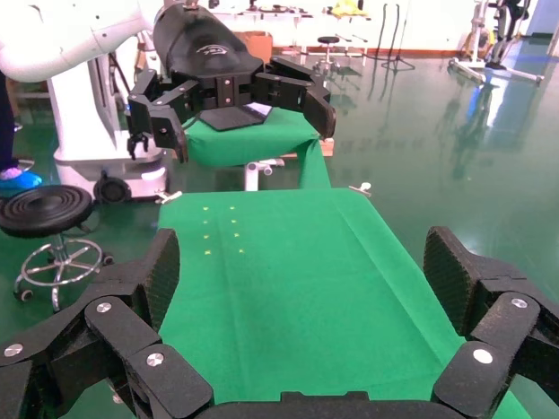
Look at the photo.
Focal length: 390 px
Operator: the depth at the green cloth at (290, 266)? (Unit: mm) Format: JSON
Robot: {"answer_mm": 821}
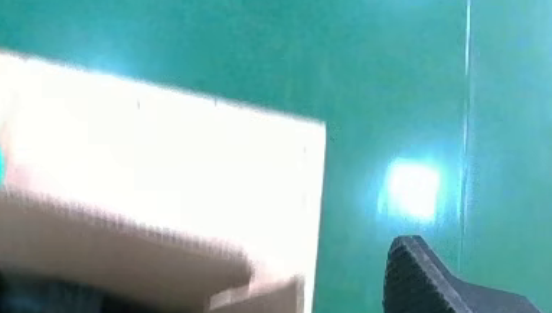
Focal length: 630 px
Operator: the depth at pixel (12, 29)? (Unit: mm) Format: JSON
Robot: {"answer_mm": 444}
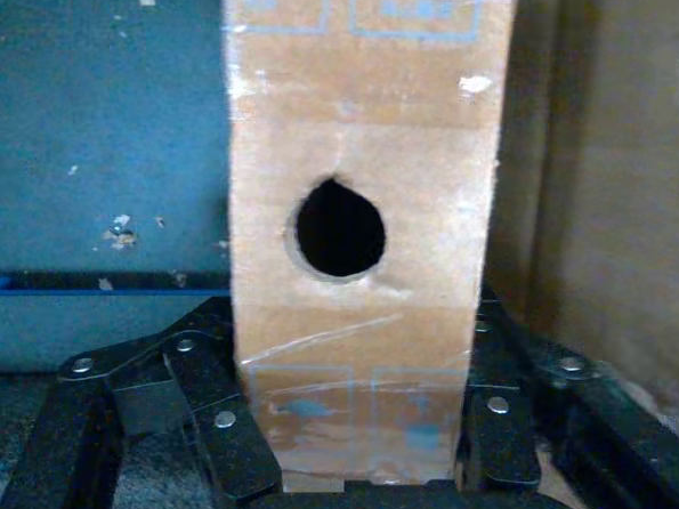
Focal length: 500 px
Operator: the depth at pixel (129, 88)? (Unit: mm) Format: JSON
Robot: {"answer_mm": 193}
